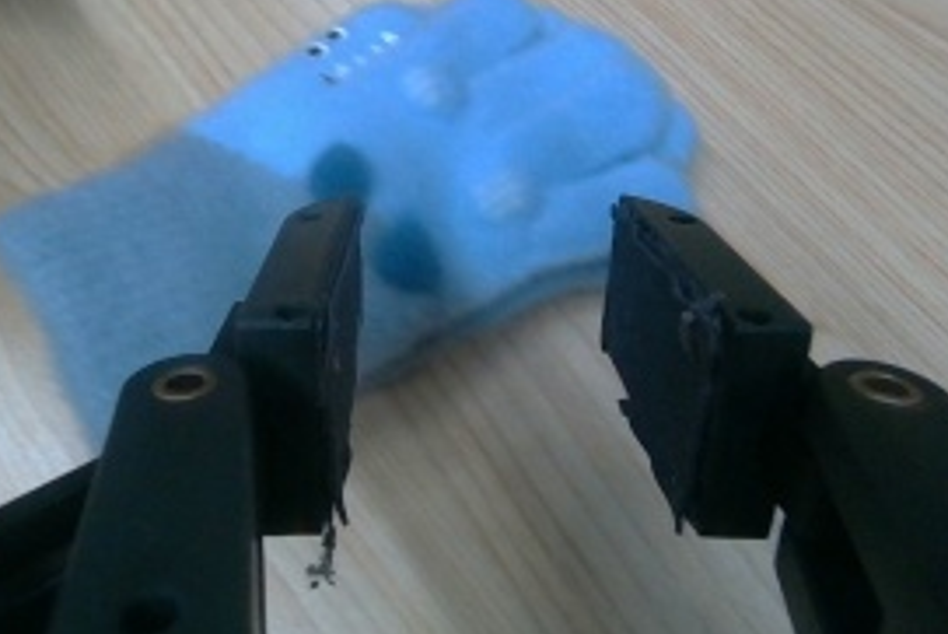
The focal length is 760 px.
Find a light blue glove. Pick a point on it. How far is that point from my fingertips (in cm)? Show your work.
Where the fingertips would meet: pixel (471, 271), depth ≈ 11.2 cm
Light blue glove: pixel (467, 113), depth ≈ 16.6 cm
Forward = object depth − fingertip depth = 16.6 − 11.2 = 5.4 cm
Right of the fingertips ≈ 0.3 cm
Down from the fingertips ≈ -3.1 cm
Total distance = √(forward² + right² + down²) = √(5.4² + 0.3² + (-3.1)²) = 6.2 cm
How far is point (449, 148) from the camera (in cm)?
16.2
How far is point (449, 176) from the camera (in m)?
0.160
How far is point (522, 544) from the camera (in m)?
0.144
